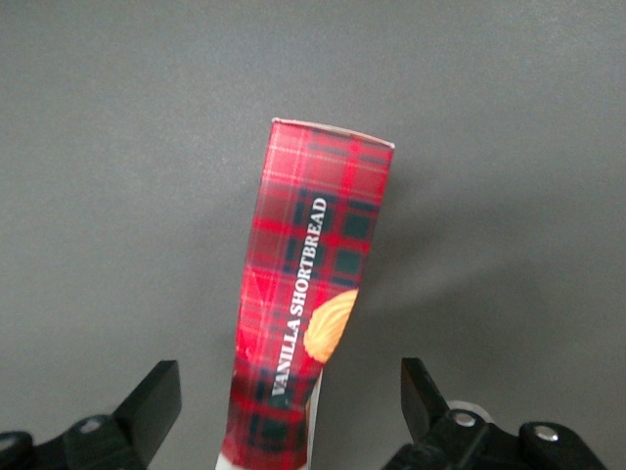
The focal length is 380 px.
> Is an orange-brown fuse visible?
No
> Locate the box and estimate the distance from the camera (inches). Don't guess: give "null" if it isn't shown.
(313, 295), 4.9 inches
